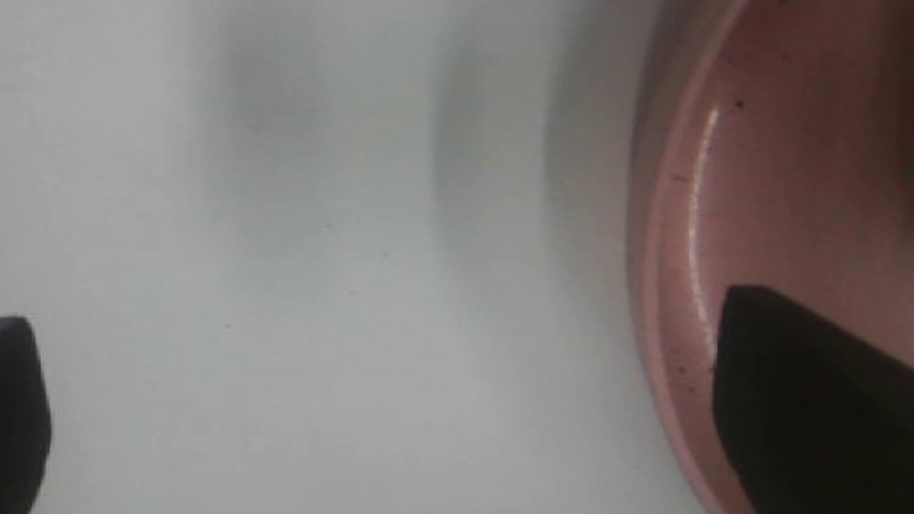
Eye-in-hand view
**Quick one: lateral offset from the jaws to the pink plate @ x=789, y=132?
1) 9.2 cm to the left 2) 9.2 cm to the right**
2)

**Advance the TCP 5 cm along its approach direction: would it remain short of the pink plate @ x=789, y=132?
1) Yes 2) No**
1)

